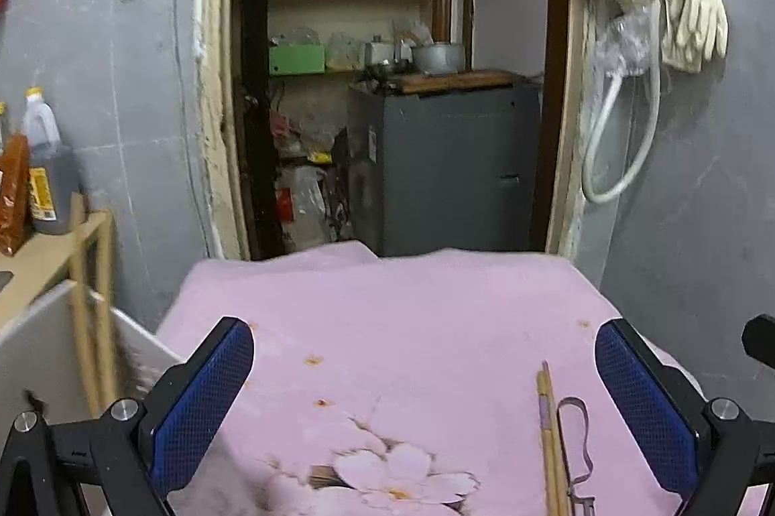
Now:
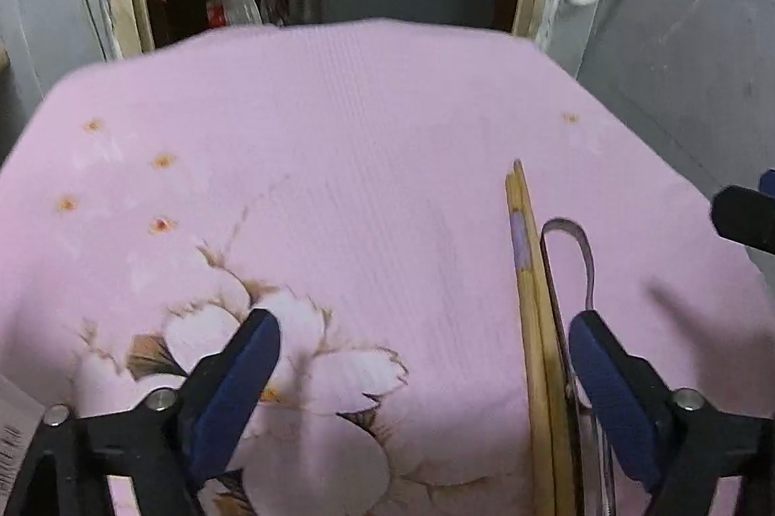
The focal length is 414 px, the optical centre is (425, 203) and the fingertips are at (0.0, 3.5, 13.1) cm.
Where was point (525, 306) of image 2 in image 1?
[546, 449]
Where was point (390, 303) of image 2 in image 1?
[468, 449]
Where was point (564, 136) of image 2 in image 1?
[578, 338]
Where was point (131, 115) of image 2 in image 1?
[282, 323]
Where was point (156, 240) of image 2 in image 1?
[318, 411]
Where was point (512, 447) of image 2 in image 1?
out of view
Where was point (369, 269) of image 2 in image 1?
[455, 431]
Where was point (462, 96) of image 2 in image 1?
[510, 317]
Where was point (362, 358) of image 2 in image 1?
[454, 477]
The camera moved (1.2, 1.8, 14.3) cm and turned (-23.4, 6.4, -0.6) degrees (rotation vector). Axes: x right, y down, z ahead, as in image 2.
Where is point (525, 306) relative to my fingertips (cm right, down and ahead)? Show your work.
In image 1: (546, 449)
Lens distortion: too large to triangulate
Depth ≈ 16.7 cm
Right of the camera ≈ 4.2 cm
Down from the camera ≈ 4.3 cm
Offset = (right, down, depth) - fingertips = (4.2, 4.3, 16.7) - (0.0, 3.5, 13.1) = (4.2, 0.8, 3.6) cm
Would closing now pinch that exact spot? no
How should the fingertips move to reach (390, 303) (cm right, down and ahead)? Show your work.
In image 1: (468, 449)
Lens distortion: too large to triangulate
Depth ≈ 16.3 cm
Right of the camera = (x - centre x) · depth / focal length = (390 - 425) · 16.3 / 414 = -1.4 cm
Down from the camera = (y - centre y) · depth / focal length = (303 - 203) · 16.3 / 414 = 3.9 cm
Offset = (right, down, depth) - fingertips = (-1.4, 3.9, 16.3) - (0.0, 3.5, 13.1) = (-1.4, 0.4, 3.2) cm
Would closing now pinch that exact spot? no
